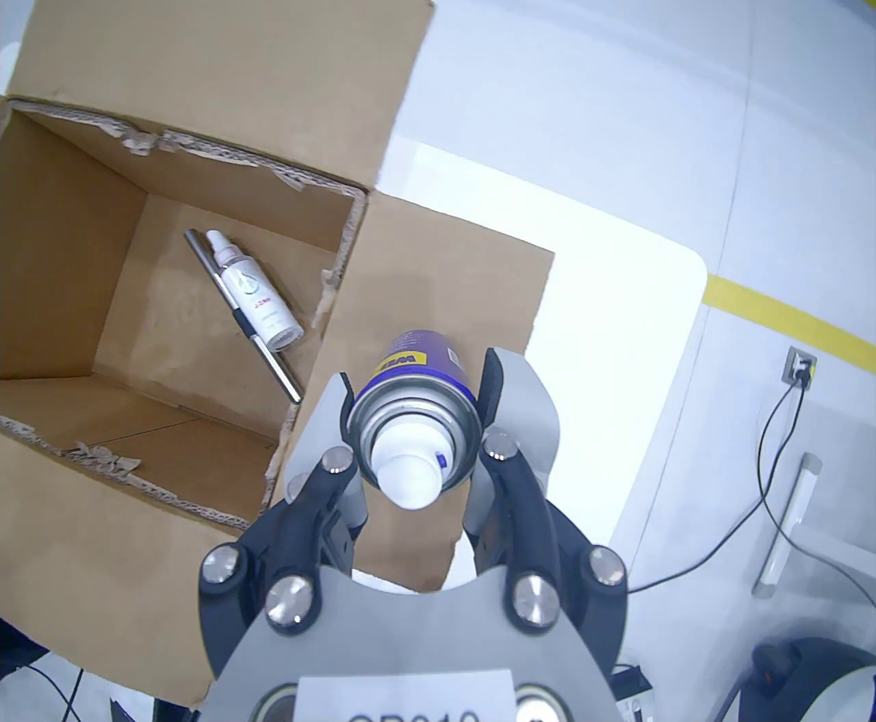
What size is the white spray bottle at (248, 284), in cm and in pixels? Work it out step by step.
Actual span ≈ 14.1 cm
Edge pixels: (211, 230), (289, 344)
Span in the image = √((289 - 211)² + (344 - 230)²) = 138 px
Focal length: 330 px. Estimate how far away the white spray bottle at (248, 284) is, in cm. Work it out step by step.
Depth = focal length × actual span / span in the image = 330 × 14.1 / 138 = 33.7 cm
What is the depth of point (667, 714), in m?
0.902
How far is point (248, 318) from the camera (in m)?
0.327
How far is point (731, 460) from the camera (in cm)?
93.1
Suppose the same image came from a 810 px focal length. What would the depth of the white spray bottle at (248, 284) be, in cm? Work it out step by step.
Depth = focal length × actual span / span in the image = 810 × 14.1 / 138 = 82.8 cm
